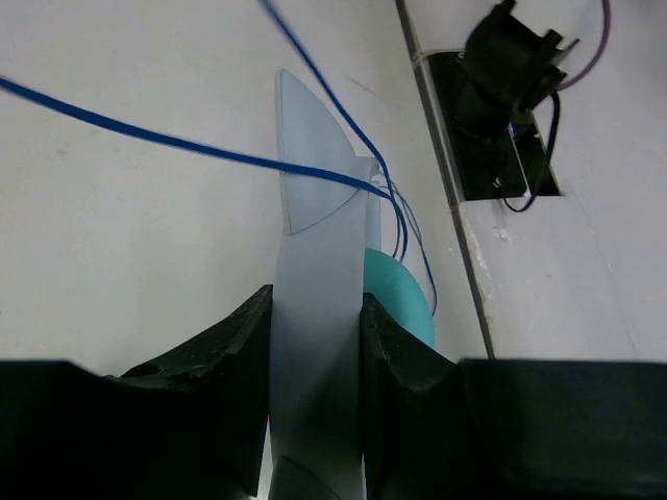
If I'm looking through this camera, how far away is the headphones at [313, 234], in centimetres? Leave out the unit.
13.4
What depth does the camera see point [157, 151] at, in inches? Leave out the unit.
17.0
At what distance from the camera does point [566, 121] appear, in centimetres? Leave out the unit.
49.5
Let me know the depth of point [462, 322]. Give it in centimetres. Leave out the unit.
40.1
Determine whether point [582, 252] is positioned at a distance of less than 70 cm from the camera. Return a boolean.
True
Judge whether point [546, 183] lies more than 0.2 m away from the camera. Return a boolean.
True
